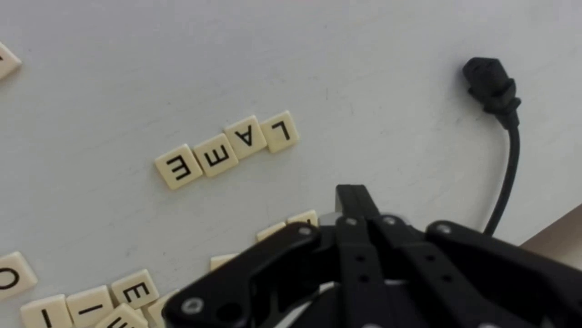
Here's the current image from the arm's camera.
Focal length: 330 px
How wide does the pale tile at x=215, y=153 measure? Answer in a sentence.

Measured across, the pale tile at x=215, y=153 comes to 1.9 centimetres.

